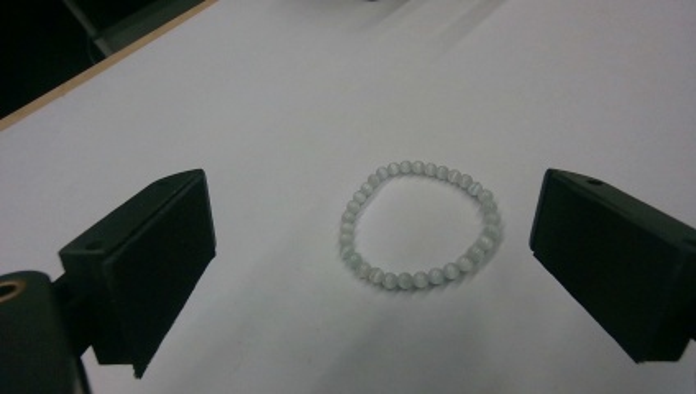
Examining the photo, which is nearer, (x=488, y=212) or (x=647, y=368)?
(x=647, y=368)

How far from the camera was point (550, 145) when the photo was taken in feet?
0.518

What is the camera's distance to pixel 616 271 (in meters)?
0.068

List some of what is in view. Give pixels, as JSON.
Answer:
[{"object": "pale bead bracelet", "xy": [419, 168]}]

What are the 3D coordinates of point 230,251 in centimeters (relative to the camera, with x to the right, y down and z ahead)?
(-5.5, 2.5, 16.5)

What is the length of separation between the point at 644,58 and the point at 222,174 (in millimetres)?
230

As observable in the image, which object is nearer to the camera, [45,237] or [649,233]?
[649,233]

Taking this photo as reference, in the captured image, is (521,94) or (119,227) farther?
(521,94)

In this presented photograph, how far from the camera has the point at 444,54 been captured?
0.224 meters

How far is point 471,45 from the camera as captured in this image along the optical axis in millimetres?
223

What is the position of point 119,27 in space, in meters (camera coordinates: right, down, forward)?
(-0.906, -0.673, 1.396)

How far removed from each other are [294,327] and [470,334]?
2.47 inches

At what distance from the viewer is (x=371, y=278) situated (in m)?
0.135

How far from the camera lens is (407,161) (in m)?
0.169

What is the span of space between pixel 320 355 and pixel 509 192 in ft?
0.323

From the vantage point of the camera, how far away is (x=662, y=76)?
168 millimetres

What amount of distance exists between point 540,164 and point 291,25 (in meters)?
0.247

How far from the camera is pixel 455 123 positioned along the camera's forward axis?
0.182m
